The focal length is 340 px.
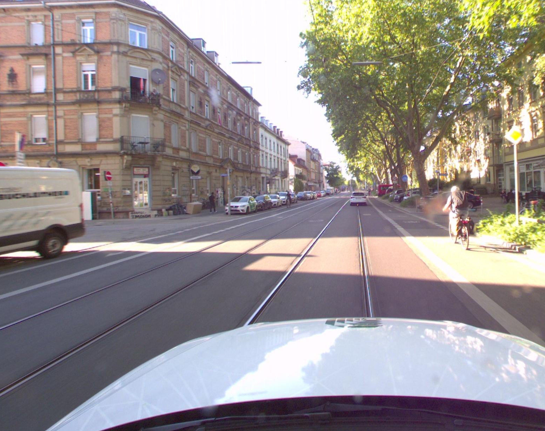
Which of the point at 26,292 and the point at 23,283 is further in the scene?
the point at 23,283

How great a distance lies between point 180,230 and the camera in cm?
1742

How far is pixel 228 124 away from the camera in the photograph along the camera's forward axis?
42968 millimetres

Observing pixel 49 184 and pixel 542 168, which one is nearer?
pixel 49 184

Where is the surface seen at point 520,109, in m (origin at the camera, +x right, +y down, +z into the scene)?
(24.97, -10.51, 29.37)

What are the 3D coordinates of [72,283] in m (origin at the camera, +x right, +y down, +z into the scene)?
(-3.55, 1.21, 7.46)

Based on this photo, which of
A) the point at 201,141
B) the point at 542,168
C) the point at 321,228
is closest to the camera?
the point at 321,228

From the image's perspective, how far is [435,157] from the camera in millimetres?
65858

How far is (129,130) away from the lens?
27260 millimetres

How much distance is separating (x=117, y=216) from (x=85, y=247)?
49.1 feet

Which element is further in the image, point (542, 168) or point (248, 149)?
point (248, 149)

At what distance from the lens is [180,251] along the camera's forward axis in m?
10.5

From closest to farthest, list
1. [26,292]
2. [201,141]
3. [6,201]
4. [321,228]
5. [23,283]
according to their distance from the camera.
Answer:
[26,292], [23,283], [6,201], [321,228], [201,141]

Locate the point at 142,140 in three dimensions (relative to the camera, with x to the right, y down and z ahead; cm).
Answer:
(-927, -562, 2788)

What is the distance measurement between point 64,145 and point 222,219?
13049 mm

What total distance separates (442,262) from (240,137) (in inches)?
1652

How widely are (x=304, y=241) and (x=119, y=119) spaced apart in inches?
838

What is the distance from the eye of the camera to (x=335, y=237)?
36.4 feet

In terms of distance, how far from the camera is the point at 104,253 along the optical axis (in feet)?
38.0

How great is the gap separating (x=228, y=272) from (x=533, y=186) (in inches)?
1289

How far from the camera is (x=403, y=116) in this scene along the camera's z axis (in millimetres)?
29190

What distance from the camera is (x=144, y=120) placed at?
1095 inches

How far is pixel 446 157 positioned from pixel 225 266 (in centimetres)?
6135
